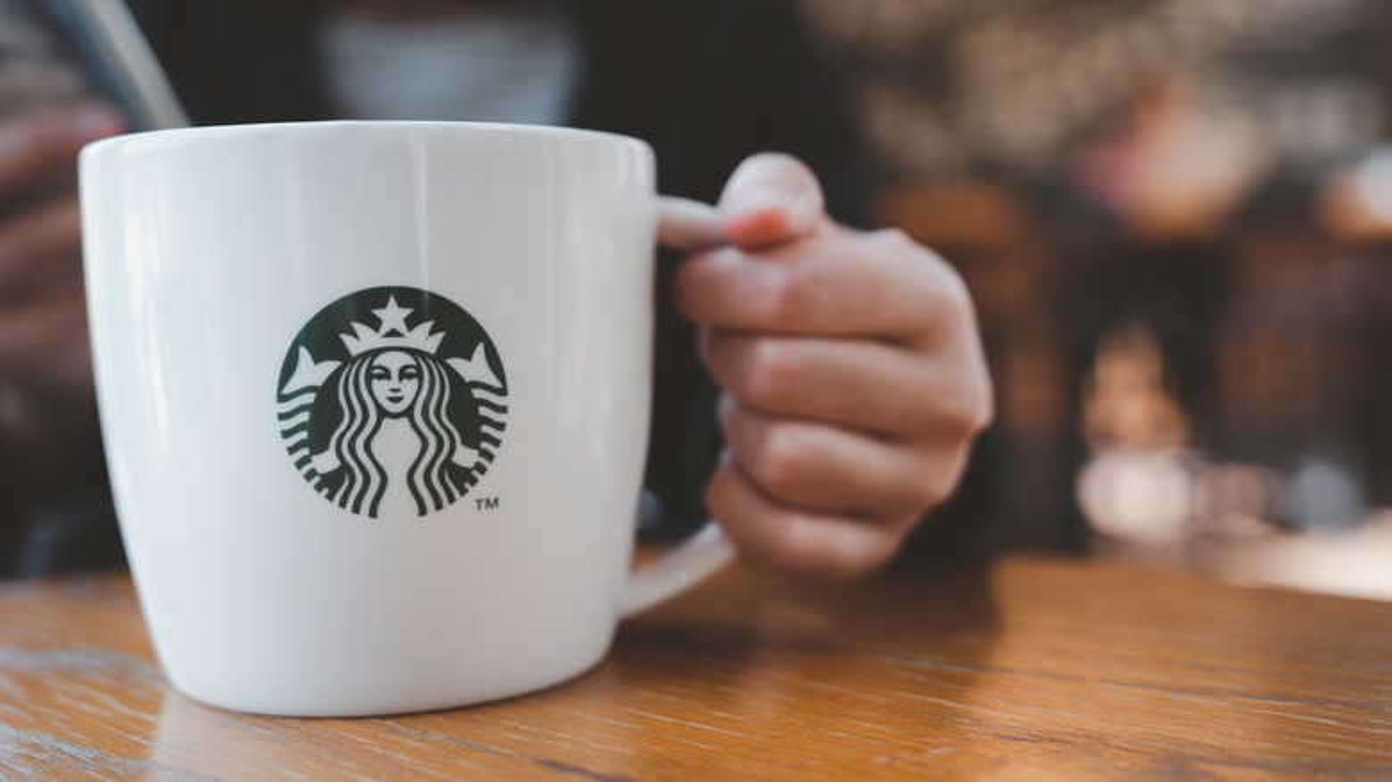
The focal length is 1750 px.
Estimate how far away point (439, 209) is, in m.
0.264
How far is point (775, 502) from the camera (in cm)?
36.5
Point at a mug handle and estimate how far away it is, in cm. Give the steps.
Pixel: (709, 536)
Edge pixels: (673, 597), (691, 200)
Size in the image = sqrt((691 - 673)**2 + (597 - 200)**2) = 397 px
Physical size ~ 7.4 cm
Distance from the camera = focal length * physical size / size in the image = 1750 * 7.4 / 397 = 32.6 cm
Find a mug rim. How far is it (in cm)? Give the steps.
Pixel: (359, 125)
Edge pixels: (81, 152), (643, 141)
Size in the image = sqrt((643 - 81)**2 + (152 - 141)**2) = 562 px
Physical size ~ 8.9 cm
Distance from the camera = focal length * physical size / size in the image = 1750 * 8.9 / 562 = 27.7 cm
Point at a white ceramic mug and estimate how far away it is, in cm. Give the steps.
Pixel: (381, 406)
Edge pixels: (284, 127), (477, 700)
Size in the image = sqrt((477 - 284)**2 + (700 - 127)**2) = 605 px
Physical size ~ 9.3 cm
Distance from the camera = focal length * physical size / size in the image = 1750 * 9.3 / 605 = 26.9 cm
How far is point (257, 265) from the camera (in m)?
0.261
